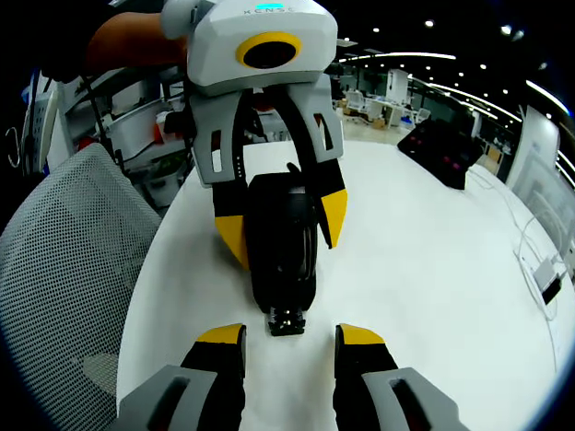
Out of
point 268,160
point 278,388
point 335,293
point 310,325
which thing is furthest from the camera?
point 268,160

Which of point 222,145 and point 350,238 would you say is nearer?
point 222,145

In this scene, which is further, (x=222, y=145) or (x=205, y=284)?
(x=205, y=284)

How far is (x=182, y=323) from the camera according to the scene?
129 millimetres

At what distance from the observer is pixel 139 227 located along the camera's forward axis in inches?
8.46

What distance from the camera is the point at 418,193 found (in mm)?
271

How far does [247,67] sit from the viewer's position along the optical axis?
0.258 ft

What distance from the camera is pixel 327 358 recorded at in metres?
0.110

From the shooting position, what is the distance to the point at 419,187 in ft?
0.948

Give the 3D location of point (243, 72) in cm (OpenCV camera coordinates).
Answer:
(-2.3, -7.5, 8.0)

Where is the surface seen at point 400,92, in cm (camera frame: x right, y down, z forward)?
(281.3, -318.3, 360.9)

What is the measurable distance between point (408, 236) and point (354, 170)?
18.1 cm

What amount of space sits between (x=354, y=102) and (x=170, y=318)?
442.2 centimetres

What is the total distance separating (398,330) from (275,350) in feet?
0.325

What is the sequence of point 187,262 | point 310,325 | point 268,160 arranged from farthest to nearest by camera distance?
point 268,160 → point 187,262 → point 310,325

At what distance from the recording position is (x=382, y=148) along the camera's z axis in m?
0.460

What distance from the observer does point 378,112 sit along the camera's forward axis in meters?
3.255

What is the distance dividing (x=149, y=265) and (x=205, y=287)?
84 millimetres

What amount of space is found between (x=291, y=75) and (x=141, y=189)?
5.111 ft

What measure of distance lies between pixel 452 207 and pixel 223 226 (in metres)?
0.343

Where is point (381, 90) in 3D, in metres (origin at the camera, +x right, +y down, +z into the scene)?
(2.503, -3.422, 4.027)

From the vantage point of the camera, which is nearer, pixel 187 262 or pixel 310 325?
pixel 310 325

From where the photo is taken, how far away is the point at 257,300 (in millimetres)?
134
